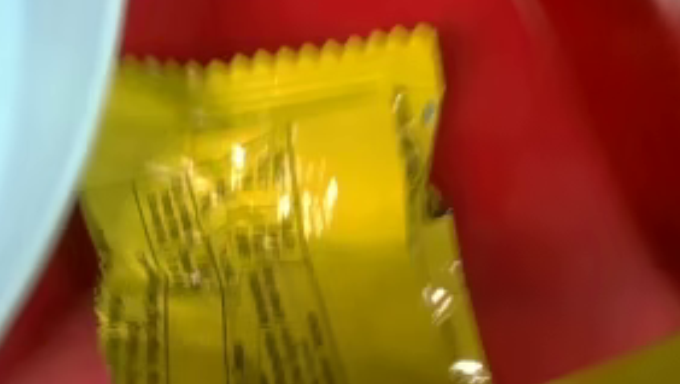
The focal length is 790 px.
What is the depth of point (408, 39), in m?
0.107
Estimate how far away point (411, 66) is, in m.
0.101
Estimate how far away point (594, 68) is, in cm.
11.5
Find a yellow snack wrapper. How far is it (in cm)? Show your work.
Position in the image: (292, 348)
Endpoints: (98, 308), (455, 251)
Size in the image = √((455 - 98)² + (308 - 251)²) = 362 px
Physical size ≈ 4.4 cm
Depth = focal length × physical size / size in the image = 790 × 4.4 / 362 = 9.6 cm
